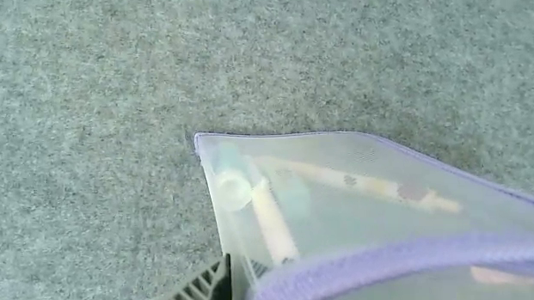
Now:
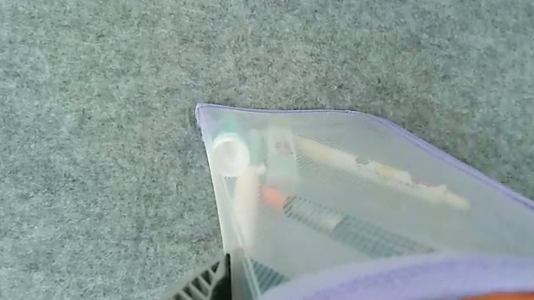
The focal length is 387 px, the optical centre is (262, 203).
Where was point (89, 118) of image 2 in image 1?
[89, 134]
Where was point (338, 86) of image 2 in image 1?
[326, 102]
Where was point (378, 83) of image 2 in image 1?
[364, 99]
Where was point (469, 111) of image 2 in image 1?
[451, 124]
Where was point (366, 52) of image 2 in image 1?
[353, 70]
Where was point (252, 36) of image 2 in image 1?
[244, 56]
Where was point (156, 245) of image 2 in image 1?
[153, 255]
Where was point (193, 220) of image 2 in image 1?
[190, 231]
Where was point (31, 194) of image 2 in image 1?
[33, 208]
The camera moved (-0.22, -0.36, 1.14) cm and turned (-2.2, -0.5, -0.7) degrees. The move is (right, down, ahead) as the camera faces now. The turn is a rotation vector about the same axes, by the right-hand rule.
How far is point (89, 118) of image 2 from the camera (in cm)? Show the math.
Same point in image 1: (89, 134)
Lens distortion: small
With the camera's turn undone = (89, 134) rotated by (2.2, 0.5, 0.7) degrees = (93, 117)
Disparity in x = 93 - 89 = 4 px, too small to triangulate
Depth by eye ≈ 26.7 cm
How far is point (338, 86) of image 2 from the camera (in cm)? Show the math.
Same point in image 1: (326, 102)
Lens distortion: small
With the camera's turn undone = (326, 102) rotated by (2.2, 0.5, 0.7) degrees = (332, 87)
Disparity in x = 332 - 338 = -6 px, too small to triangulate
Depth by eye ≈ 28.3 cm
